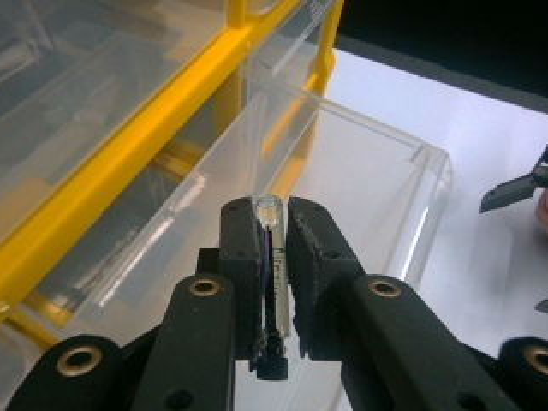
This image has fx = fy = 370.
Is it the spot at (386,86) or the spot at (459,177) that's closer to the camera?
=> the spot at (459,177)
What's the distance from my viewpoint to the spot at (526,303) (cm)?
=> 33.0 cm
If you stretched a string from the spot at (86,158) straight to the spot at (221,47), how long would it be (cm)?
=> 6.7 cm
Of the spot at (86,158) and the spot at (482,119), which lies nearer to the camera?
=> the spot at (86,158)
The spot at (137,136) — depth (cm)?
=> 10.6 cm
